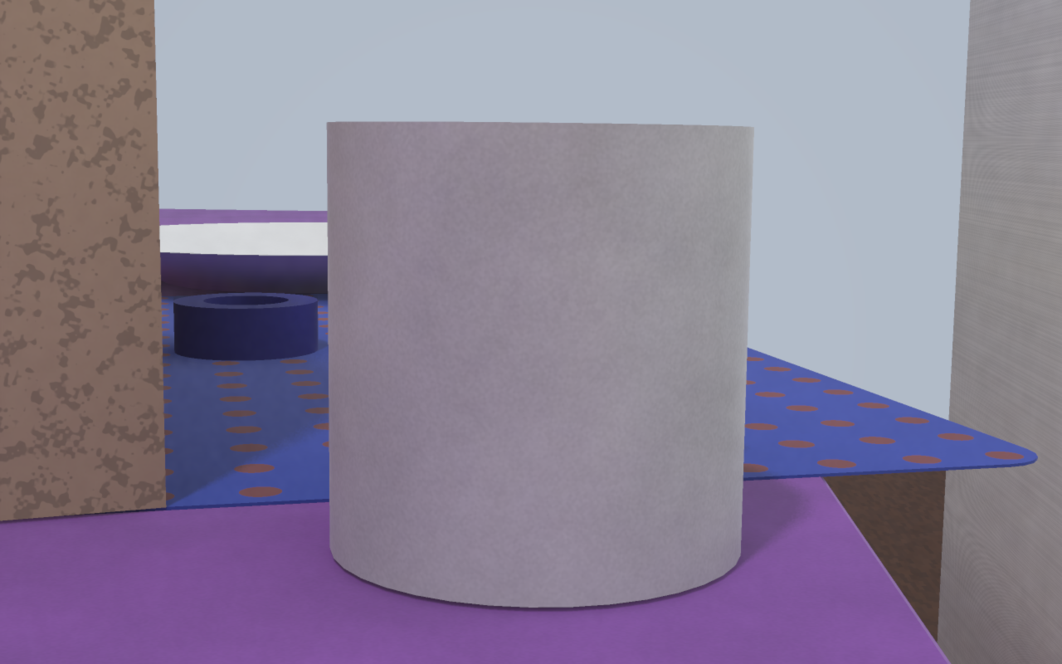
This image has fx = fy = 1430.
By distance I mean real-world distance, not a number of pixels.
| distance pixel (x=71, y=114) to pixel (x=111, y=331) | 4.6 centimetres. |
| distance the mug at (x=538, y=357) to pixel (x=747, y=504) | 10.1 centimetres. |
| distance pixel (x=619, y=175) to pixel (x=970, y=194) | 137.4 centimetres. |
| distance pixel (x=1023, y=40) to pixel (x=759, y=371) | 97.2 centimetres. |
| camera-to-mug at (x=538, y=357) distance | 24.2 centimetres. |
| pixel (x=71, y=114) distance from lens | 29.4 centimetres. |
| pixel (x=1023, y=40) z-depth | 135.0 centimetres. |
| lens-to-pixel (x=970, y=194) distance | 153.0 centimetres. |
